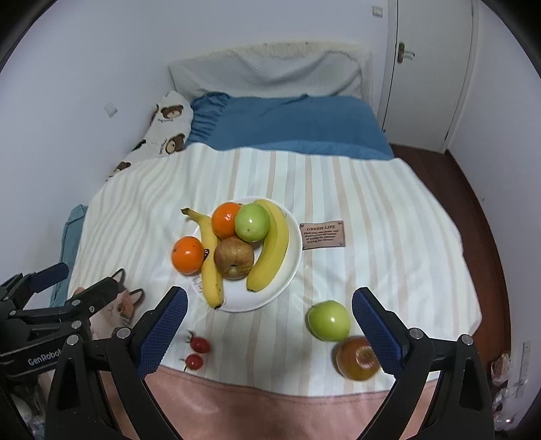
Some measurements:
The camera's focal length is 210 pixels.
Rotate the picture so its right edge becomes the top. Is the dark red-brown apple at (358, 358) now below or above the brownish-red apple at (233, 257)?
above
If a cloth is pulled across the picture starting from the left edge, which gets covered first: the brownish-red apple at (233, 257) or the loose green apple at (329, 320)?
the brownish-red apple
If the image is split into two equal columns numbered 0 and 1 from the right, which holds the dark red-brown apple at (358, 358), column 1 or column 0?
column 0
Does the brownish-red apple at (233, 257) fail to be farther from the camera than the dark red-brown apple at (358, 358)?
no
